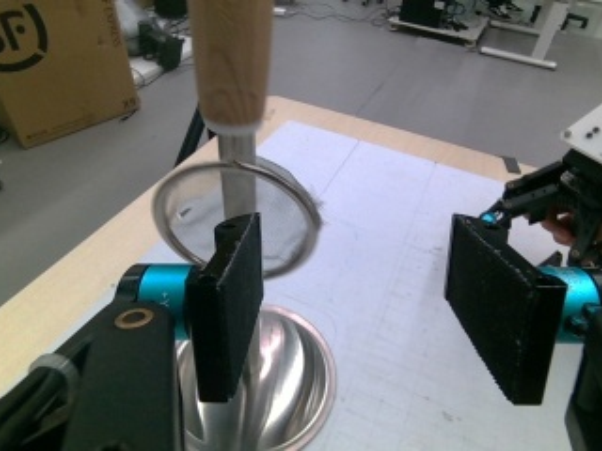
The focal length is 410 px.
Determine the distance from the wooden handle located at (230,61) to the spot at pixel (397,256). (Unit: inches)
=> 13.9 in.
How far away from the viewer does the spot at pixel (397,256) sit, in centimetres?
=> 47.3 cm.
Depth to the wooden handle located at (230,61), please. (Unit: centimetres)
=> 16.6 cm.
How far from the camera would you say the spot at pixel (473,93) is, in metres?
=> 2.381 m.
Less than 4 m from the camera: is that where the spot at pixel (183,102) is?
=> Yes.
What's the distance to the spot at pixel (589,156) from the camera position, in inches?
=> 12.8 in.
